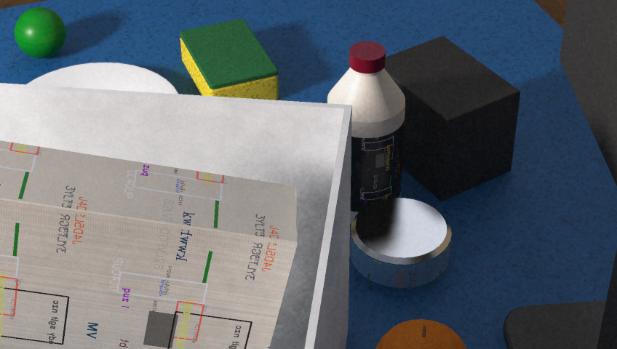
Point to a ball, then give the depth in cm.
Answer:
(40, 33), 126.4 cm

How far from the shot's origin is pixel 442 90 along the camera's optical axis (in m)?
1.086

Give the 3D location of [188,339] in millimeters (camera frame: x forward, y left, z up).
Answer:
(801, 79, -108)

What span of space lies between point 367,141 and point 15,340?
35.8 cm

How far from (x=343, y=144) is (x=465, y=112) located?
0.901 ft

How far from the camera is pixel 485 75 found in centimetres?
110.4

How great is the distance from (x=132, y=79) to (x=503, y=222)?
412mm

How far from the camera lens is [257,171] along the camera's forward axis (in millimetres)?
888

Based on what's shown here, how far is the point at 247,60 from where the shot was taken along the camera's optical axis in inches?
48.34

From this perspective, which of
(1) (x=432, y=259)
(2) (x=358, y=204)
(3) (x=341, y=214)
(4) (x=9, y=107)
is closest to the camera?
(3) (x=341, y=214)

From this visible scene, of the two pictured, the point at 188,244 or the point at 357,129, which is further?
the point at 357,129

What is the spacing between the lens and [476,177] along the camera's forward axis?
1.117 metres

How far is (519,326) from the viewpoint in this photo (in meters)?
0.970

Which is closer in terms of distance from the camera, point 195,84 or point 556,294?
point 556,294

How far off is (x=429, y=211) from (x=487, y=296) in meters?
0.089

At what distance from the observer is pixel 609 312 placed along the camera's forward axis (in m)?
0.871

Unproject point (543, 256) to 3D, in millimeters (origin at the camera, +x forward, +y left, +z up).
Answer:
(1049, -203, -70)

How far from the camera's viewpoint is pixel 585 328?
96.8 centimetres

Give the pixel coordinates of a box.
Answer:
(453,117)
